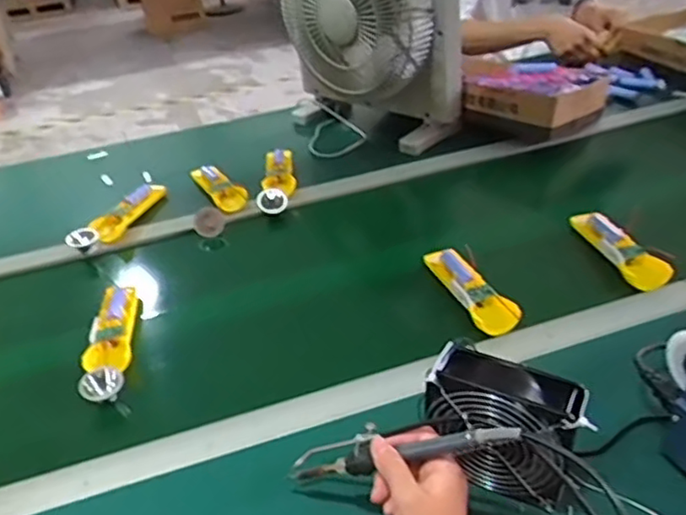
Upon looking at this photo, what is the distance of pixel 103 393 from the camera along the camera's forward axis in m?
0.681

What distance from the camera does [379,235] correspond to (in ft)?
3.951

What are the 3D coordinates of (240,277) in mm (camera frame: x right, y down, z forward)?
(-162, 31, 1000)

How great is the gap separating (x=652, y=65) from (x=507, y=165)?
0.379 m

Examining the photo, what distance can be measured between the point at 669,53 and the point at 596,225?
511mm

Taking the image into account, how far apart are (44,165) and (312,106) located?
0.540 m

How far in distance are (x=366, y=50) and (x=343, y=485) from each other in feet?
2.498

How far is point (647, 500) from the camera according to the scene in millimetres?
542

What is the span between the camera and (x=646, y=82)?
1.160m

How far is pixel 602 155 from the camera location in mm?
1081

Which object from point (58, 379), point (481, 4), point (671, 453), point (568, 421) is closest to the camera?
point (568, 421)

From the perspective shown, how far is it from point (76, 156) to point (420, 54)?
690 millimetres

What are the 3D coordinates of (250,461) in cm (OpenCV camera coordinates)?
(-8.8, 19.4, 60.5)

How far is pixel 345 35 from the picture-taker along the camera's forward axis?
109.5 centimetres

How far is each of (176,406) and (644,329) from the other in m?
0.517

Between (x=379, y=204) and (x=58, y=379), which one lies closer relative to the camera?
(x=58, y=379)

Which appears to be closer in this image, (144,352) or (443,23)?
(144,352)

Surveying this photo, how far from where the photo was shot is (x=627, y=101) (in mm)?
1127

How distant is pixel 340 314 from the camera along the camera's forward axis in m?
1.066

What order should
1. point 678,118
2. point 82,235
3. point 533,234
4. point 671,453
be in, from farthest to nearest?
point 533,234, point 678,118, point 82,235, point 671,453

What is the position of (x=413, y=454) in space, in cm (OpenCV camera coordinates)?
(5.5, 15.5, 50.5)

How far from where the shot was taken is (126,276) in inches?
36.68

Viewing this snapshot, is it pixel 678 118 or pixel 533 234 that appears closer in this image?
pixel 678 118
